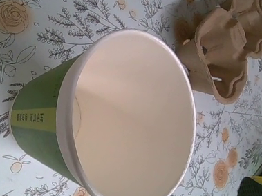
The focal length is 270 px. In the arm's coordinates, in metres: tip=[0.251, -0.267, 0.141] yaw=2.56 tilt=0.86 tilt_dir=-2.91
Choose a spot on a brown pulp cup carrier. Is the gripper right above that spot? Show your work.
Brown pulp cup carrier: pixel (230, 43)
Spot straight below the gripper: (78, 183)
Offset right in the image ≈ 0.272 m
Offset up in the image ≈ 0.126 m
Image right, in the arm's axes = (cos(yaw), sin(yaw)) = (cos(2.56), sin(2.56)) = (-0.836, 0.549)
Image up, in the arm's axes = (-sin(yaw), cos(yaw)) = (-0.549, -0.836)
Move = offset right · image right + offset up · image up = 0.272 · (-0.836, 0.549) + 0.126 · (-0.549, -0.836) = (-0.297, 0.044) m
Target = tip + move = (0.251, -0.267) + (-0.297, 0.044) = (-0.046, -0.223) m
Length of the move = √((-0.297)² + 0.044²) = 0.300 m
Lined up (within 0.02 m)? 0.300 ≥ 0.02, so no
